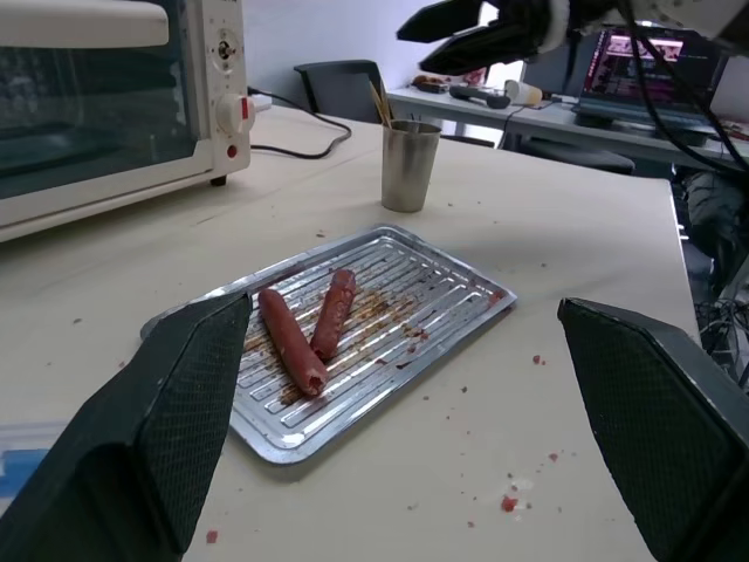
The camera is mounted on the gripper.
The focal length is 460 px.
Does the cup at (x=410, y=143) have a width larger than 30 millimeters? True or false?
true

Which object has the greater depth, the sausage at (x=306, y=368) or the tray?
the tray

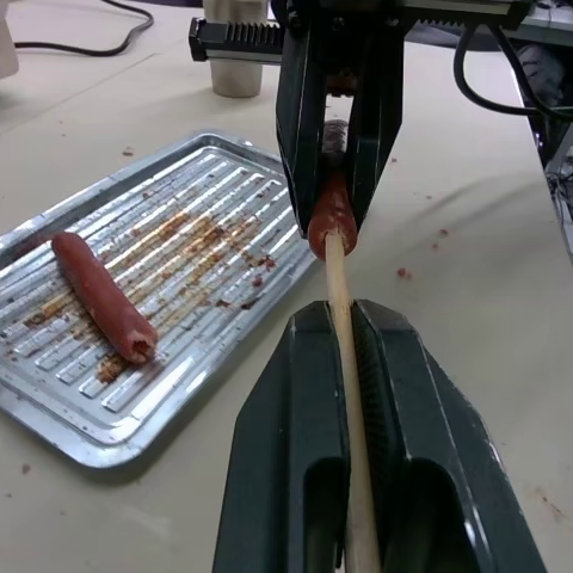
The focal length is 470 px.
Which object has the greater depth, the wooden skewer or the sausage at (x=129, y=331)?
the sausage

